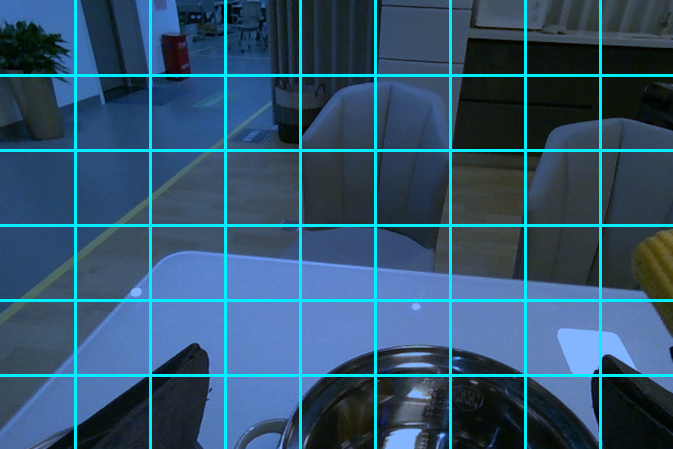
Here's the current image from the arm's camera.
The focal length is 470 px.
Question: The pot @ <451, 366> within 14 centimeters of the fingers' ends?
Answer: No

